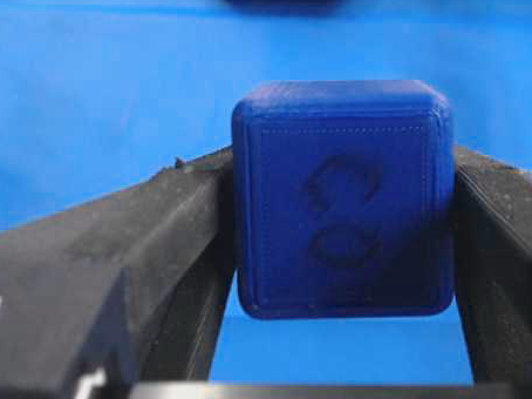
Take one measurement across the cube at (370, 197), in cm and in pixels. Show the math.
True size ≈ 3.7 cm
Edge pixels: (234, 201), (451, 196)
Size in the image = √((451 - 234)² + (201 - 196)²) = 217 px
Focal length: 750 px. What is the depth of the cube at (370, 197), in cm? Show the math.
Distance from the camera = focal length · true size / size in the image = 750 · 3.7 / 217 = 12.8 cm
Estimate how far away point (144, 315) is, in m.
0.097
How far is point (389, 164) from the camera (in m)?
0.119
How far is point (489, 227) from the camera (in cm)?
11.8
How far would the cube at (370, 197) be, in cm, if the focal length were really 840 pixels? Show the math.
Distance from the camera = focal length · true size / size in the image = 840 · 3.7 / 217 = 14.3 cm
